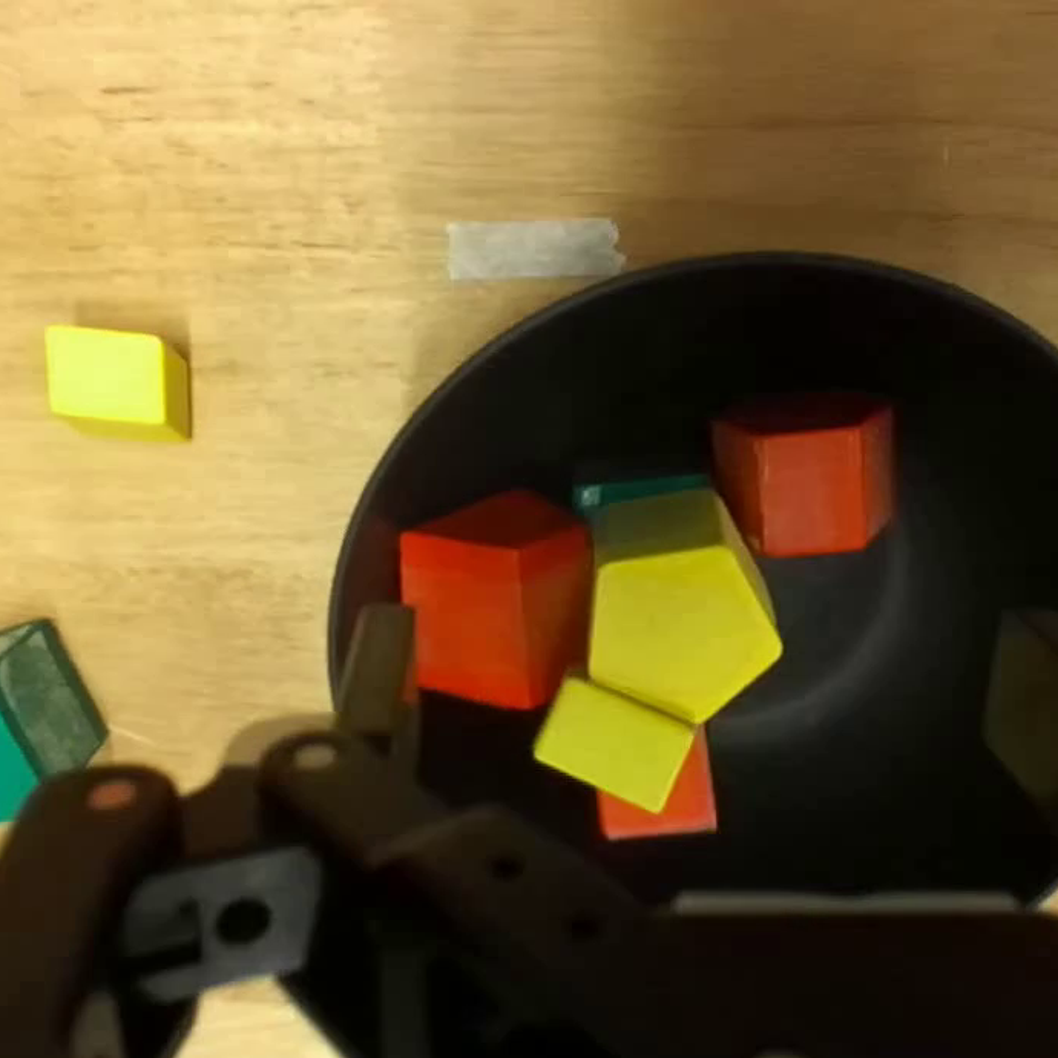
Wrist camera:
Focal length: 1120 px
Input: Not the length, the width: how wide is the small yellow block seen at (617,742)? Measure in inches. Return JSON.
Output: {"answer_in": 0.8}
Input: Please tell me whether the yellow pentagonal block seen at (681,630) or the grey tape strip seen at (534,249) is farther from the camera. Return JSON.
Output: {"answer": "grey tape strip"}
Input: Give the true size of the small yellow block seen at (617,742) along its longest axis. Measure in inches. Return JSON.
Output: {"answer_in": 1.1}
